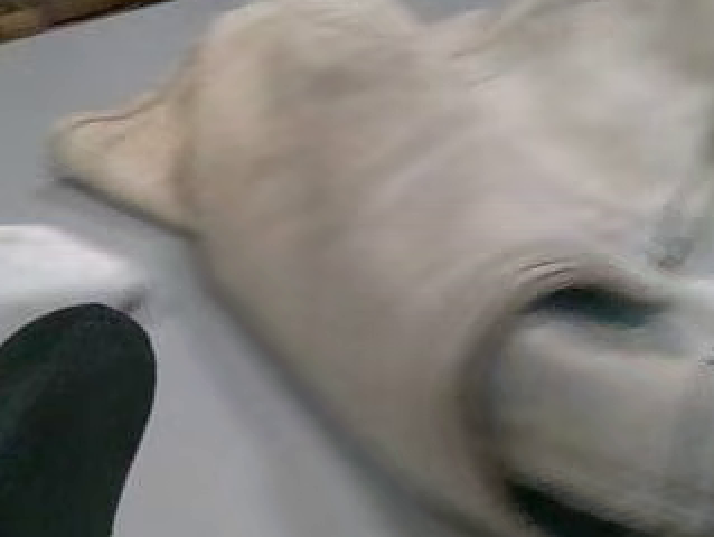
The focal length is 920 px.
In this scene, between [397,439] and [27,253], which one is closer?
[397,439]

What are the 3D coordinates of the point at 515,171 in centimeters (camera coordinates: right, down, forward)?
(4.1, -2.5, 23.7)

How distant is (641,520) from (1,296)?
221 millimetres

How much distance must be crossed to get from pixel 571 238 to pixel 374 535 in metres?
0.090

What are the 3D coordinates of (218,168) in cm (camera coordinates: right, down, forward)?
(-5.3, -3.7, 34.8)

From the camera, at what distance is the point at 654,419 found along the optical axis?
6.61 inches

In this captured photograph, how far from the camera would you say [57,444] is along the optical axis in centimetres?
7.6

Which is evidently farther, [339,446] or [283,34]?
[283,34]

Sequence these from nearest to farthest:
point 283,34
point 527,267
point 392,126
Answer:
point 527,267, point 392,126, point 283,34

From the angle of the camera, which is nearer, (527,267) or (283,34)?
(527,267)

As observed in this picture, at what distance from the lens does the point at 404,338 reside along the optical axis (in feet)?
0.684

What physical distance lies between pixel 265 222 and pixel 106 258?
70mm

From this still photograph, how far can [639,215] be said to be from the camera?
0.872 feet

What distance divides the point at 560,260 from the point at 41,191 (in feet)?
1.021

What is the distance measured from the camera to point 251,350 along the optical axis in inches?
12.15

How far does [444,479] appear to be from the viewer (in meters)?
0.203

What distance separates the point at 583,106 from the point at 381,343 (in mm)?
153

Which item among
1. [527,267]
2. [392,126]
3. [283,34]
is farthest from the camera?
[283,34]

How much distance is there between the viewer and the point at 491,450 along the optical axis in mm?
193

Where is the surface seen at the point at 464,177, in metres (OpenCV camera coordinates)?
(0.027, -0.023, 0.235)

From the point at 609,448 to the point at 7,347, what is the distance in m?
0.121

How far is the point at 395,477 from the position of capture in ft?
0.820

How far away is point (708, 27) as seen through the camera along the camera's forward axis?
0.325 metres
